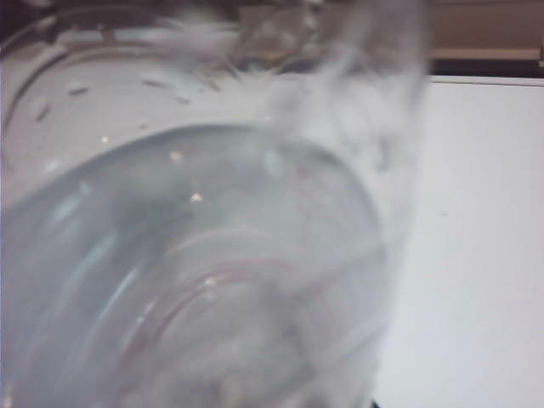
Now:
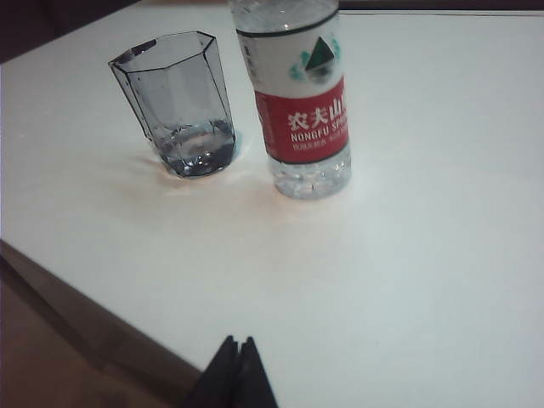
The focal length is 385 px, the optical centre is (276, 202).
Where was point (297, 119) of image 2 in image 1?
out of view
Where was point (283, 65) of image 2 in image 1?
out of view
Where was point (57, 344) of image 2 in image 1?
out of view
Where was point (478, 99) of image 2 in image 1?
[533, 258]
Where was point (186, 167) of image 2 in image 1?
out of view
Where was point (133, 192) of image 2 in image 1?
out of view
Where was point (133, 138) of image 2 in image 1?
out of view
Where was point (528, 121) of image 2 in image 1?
out of view
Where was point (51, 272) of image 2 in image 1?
out of view
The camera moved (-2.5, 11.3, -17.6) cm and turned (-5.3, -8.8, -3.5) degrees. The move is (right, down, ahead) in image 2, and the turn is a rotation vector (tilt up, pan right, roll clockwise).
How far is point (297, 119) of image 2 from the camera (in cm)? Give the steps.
Match in image 1: out of view, so can't triangulate
Depth ~ 24.6 cm
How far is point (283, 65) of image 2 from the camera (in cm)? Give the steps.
Match in image 1: out of view, so can't triangulate
Depth ~ 22.3 cm
